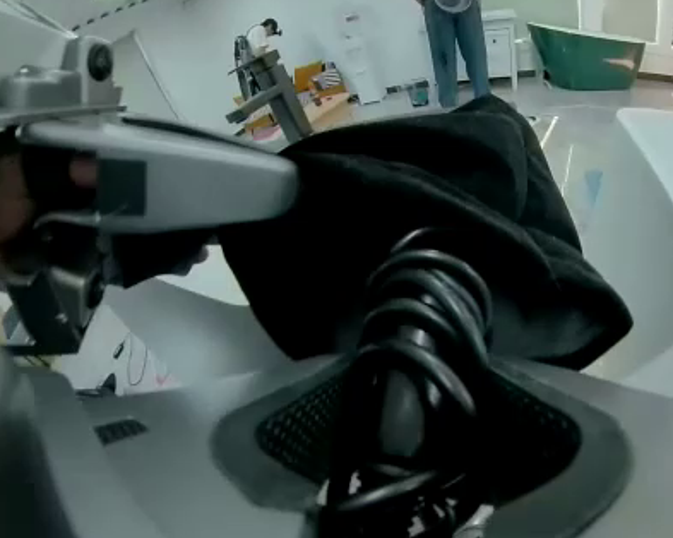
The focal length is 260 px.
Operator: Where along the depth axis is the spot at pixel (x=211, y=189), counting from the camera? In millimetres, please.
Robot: 98 mm
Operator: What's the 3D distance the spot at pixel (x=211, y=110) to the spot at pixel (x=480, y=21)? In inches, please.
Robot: 191.1 in
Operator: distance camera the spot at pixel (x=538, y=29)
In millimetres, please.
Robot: 1308 mm
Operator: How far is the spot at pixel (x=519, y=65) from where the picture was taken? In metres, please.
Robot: 1.891 m
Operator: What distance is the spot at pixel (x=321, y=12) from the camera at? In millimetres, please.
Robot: 2532 mm
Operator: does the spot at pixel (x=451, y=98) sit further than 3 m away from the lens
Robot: no
